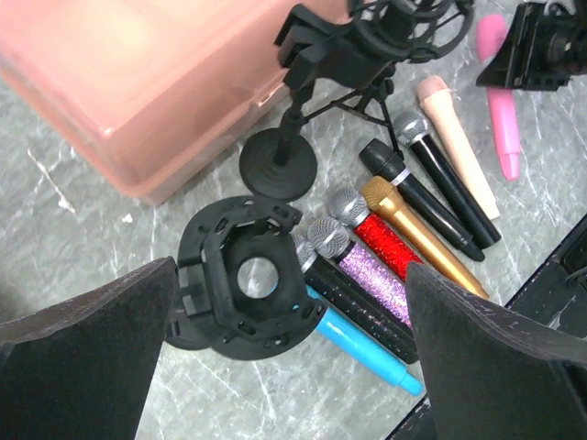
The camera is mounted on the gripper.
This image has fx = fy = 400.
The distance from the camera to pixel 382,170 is 21.8 in.
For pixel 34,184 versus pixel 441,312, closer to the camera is pixel 441,312.
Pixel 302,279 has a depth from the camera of 11.5 in.
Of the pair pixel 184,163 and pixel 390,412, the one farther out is pixel 390,412.
